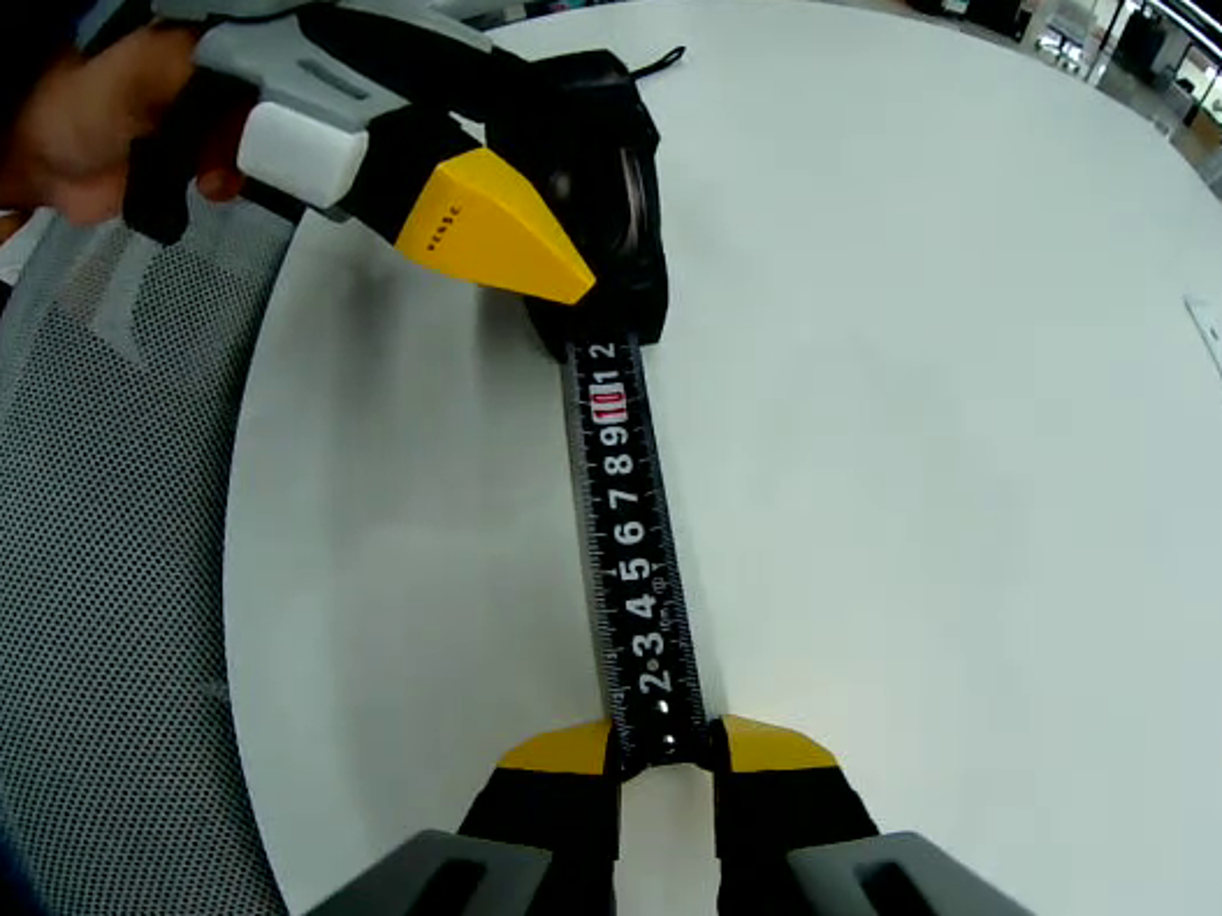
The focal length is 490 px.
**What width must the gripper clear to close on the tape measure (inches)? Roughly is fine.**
1 inch.

